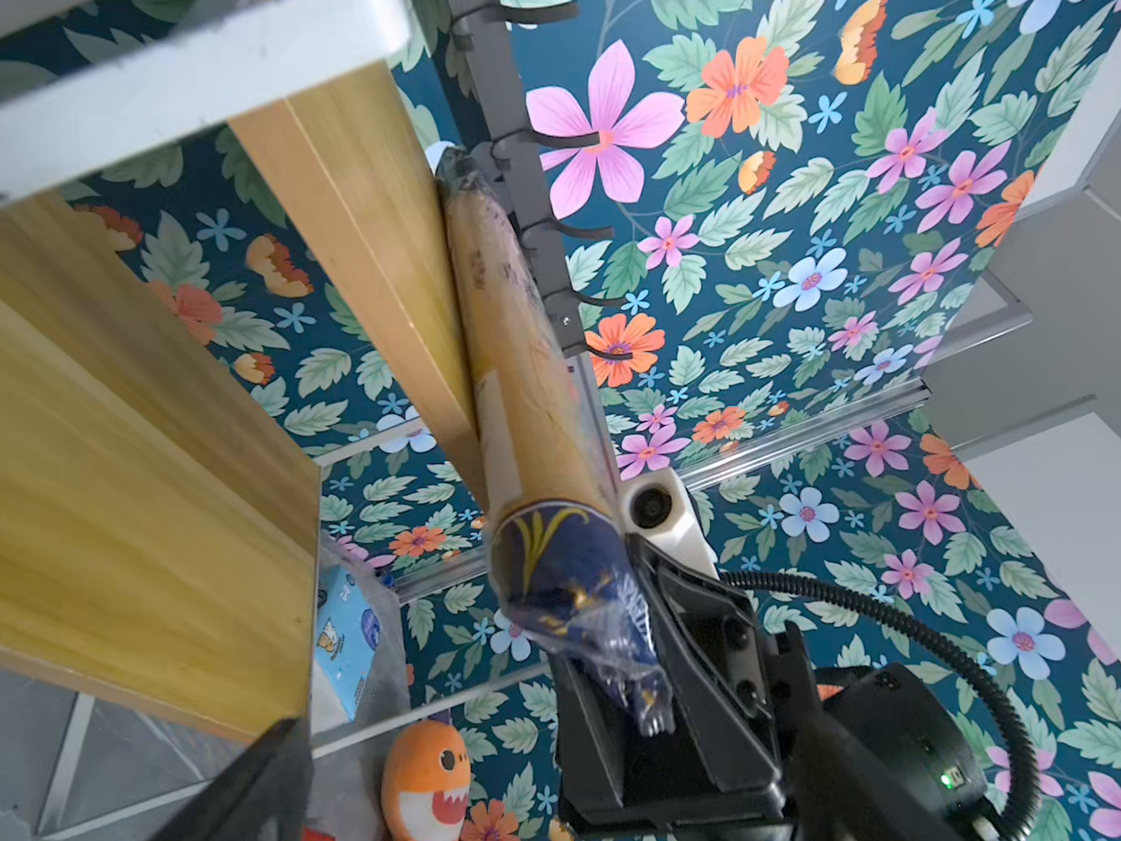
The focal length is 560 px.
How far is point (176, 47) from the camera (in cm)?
9.1
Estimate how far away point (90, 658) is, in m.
0.21
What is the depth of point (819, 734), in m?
0.08
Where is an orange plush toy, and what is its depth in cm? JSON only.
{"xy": [422, 776], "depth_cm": 63.5}
